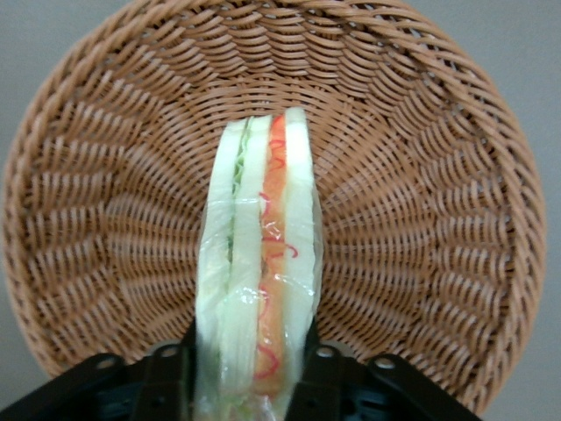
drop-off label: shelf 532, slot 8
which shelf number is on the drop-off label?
shelf 532
From where this photo was taken, how far away is the spot at pixel (x=320, y=46) in millimeters?
Approx. 182 mm.
What is the Euclidean distance between the spot at pixel (x=236, y=16) and the sandwich located at (x=259, y=289) in millimeters?
Approx. 137 mm.
how far the spot at pixel (x=280, y=383) from the spot at pixel (x=320, y=46)
(in millimeters)
Approx. 164 mm.
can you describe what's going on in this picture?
a sandwich in clear plastic wrap is between the black fingers of a gripper, over a round woven basket. the basket is brown and looks otherwise empty. it's sitting on a plain grey surface.
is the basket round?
yes, it has a round rim.
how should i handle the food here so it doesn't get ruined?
grip it gently by the sides, since it's soft and squeezing could squash the filling out.
hey which is further back, the spot at pixel (x=236, y=16) or the sandwich located at (x=259, y=289)
The spot at pixel (x=236, y=16).
